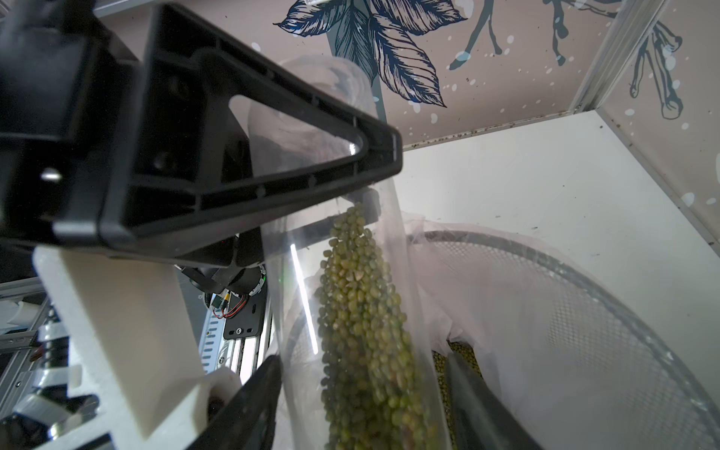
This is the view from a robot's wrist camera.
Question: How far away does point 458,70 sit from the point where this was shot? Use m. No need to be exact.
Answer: Roughly 0.53 m.

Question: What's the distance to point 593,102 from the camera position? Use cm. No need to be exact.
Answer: 57 cm from the camera.

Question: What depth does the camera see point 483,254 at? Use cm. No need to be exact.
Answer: Estimated at 18 cm.

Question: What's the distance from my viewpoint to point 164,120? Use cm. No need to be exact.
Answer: About 7 cm from the camera.

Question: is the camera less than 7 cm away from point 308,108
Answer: Nope

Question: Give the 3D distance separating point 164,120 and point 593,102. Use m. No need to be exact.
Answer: About 0.80 m.

